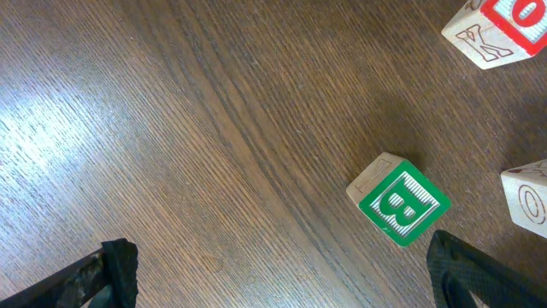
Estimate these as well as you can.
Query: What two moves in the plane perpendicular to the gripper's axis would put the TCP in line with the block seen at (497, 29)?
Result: 11.8 centimeters right; 6.8 centimeters up
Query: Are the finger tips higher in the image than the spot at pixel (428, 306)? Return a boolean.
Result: true
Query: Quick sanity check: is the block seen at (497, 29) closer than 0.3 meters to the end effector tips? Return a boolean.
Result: true
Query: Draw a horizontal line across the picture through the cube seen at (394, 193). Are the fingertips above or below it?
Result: below
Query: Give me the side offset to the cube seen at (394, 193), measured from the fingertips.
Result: 6.8 centimeters right
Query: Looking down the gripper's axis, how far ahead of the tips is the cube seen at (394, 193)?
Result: 6.1 centimeters
